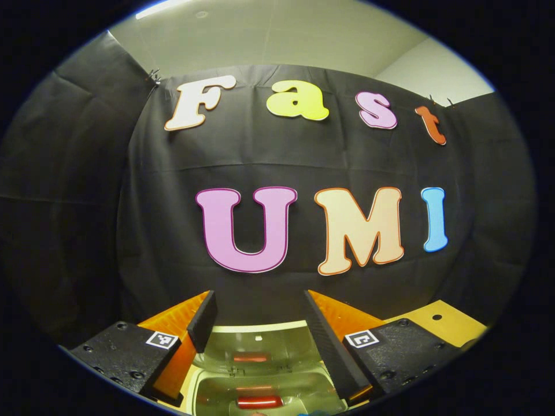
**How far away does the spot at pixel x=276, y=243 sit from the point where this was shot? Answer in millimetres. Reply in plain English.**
About 534 millimetres.

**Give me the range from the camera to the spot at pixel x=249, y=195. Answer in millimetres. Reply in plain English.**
Estimated at 538 millimetres.

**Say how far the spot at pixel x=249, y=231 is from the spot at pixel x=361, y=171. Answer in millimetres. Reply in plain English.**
approx 428 millimetres

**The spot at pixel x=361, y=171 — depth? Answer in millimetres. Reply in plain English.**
Approximately 564 millimetres.

